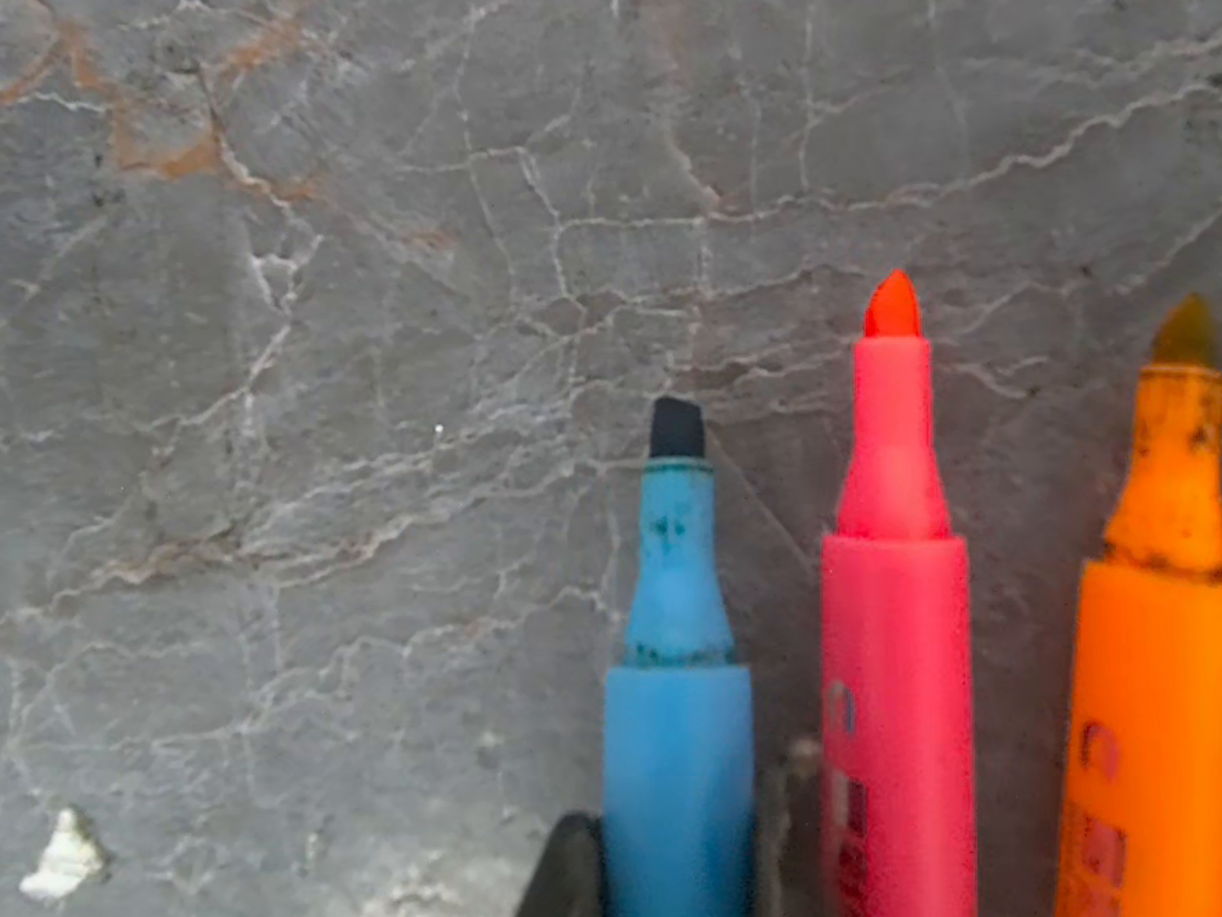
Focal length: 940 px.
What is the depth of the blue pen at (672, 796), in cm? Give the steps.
Physical size ≈ 1.4 cm
Opposite edges: (604, 796), (753, 796)
Size in pixels = 753 - 604 = 149 px
Distance from the camera = focal length · physical size / size in pixels = 940 · 1.4 / 149 = 8.8 cm
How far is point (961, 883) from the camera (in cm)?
9.2
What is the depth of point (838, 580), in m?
0.097
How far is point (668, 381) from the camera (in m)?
0.112
